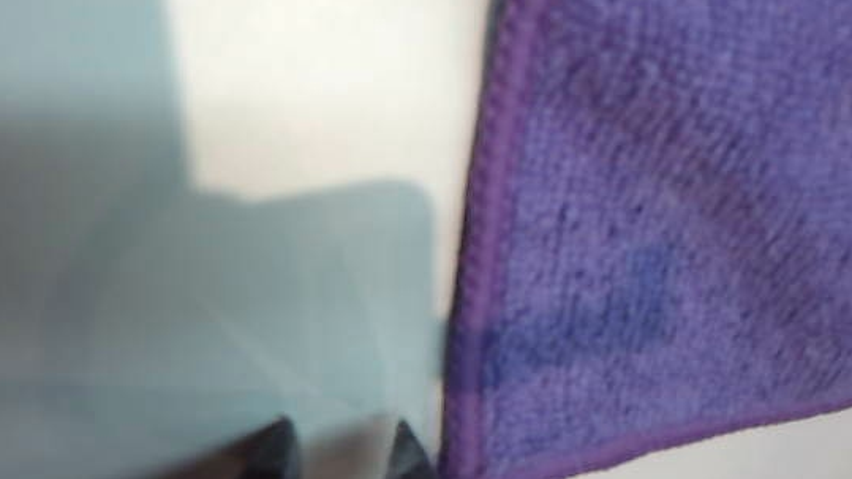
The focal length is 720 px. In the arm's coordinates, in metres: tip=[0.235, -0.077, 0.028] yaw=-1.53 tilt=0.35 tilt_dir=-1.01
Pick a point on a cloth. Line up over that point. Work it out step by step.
Cloth: pixel (680, 272)
Spot straight below the gripper: (333, 419)
Error right in the image ~ 0.054 m
Error up in the image ~ 0.017 m
Image right, in the arm's axes = (cos(yaw), sin(yaw)) = (cos(-1.53), sin(-1.53)) = (0.041, -0.999)
Image up, in the arm's axes = (-sin(yaw), cos(yaw)) = (0.999, 0.041)
Move = error right * image right + error up * image up = 0.054 * (0.041, -0.999) + 0.017 * (0.999, 0.041) = (0.019, -0.053) m
Target = tip + move = (0.235, -0.077) + (0.019, -0.053) = (0.254, -0.130) m
Distance to move = sqrt(0.019**2 + (-0.053)**2) = 0.056 m
Lined up before moving (within 0.02 m)? 0.056 >= 0.02, so no
